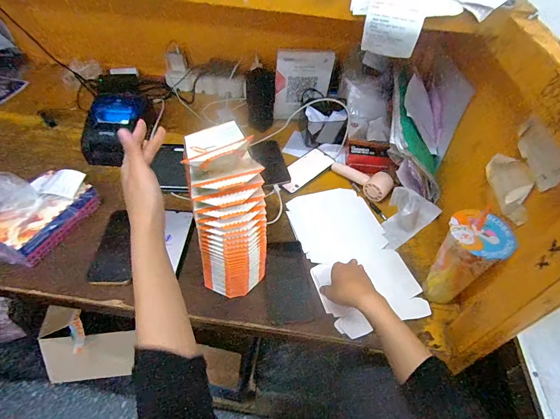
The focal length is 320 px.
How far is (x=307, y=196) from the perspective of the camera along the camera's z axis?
751 millimetres

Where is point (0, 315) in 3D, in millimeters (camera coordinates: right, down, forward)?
(-902, 343, 1044)

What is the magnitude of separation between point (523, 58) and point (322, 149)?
0.460 metres

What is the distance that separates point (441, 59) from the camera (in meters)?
0.777

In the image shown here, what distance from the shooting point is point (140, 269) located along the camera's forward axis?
0.360 m

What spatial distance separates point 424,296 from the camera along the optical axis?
0.594 metres

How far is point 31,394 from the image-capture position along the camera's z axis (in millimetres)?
1125

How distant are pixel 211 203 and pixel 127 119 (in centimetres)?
47.3

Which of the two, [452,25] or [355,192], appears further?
[355,192]

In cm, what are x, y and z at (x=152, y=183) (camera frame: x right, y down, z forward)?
(-15.2, -3.1, 38.7)

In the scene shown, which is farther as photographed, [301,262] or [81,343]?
[81,343]

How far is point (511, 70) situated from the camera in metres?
0.480

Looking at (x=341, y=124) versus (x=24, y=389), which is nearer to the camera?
(x=341, y=124)

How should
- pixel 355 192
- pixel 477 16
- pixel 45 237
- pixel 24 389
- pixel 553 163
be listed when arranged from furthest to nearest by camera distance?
pixel 24 389 → pixel 355 192 → pixel 45 237 → pixel 477 16 → pixel 553 163

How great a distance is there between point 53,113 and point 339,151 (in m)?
0.812

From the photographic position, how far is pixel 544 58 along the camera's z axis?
40.9 cm

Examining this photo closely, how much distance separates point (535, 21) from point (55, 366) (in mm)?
1319

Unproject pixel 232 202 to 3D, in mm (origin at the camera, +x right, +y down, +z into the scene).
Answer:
(-67, -10, 461)

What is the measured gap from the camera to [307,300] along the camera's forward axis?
581mm

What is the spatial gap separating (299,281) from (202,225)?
0.226 meters

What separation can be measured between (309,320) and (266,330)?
0.077 m

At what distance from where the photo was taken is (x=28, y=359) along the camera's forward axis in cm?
112.0

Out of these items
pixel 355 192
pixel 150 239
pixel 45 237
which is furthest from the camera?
pixel 355 192
